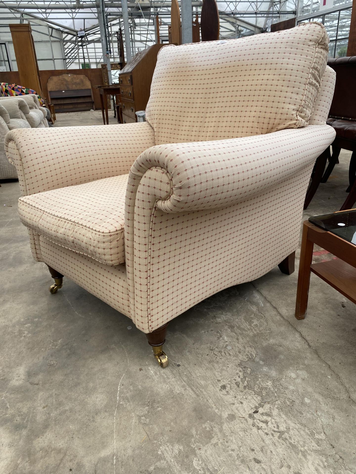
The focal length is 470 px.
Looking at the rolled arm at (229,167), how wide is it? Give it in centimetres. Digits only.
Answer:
17
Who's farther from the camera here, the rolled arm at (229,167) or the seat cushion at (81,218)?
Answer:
seat cushion
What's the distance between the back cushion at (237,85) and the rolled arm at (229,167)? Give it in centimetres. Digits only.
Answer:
64
